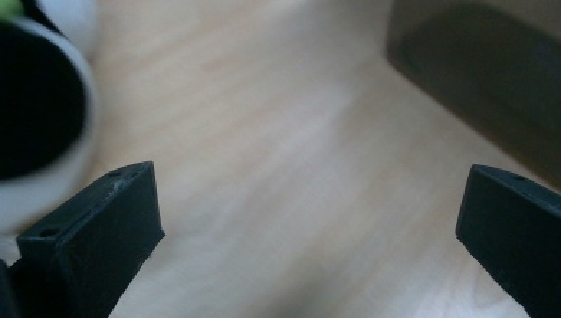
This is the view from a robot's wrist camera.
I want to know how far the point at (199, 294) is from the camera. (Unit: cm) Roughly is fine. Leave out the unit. 16
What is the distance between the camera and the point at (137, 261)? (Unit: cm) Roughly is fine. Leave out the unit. 8
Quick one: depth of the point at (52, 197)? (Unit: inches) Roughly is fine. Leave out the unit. 7
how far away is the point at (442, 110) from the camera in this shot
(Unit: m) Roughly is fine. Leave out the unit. 0.21
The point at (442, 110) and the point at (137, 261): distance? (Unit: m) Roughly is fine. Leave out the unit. 0.21
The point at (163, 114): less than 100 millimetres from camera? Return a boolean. false
